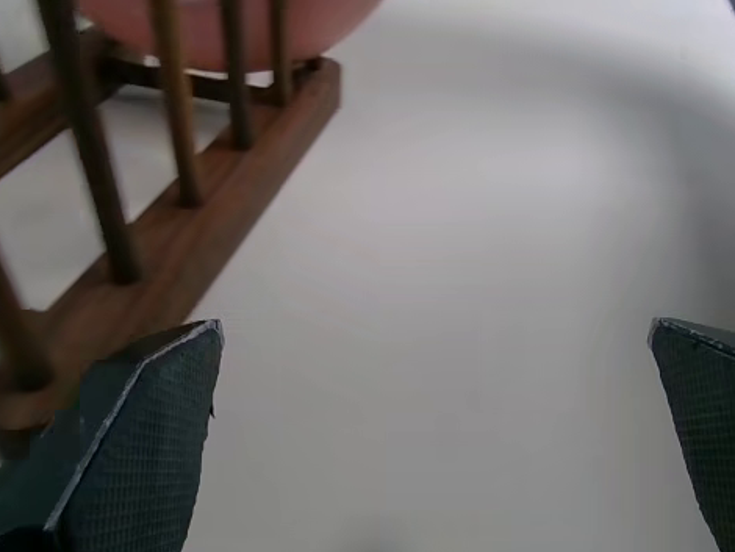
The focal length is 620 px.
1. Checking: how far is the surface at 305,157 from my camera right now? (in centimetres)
26.7 cm
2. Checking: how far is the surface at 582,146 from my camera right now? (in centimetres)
29.0 cm
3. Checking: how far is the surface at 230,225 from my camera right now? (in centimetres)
20.5 cm
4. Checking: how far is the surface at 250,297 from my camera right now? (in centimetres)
20.2 cm
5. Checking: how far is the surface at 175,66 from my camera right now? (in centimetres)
16.7 cm
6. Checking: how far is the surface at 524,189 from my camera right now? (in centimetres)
25.7 cm
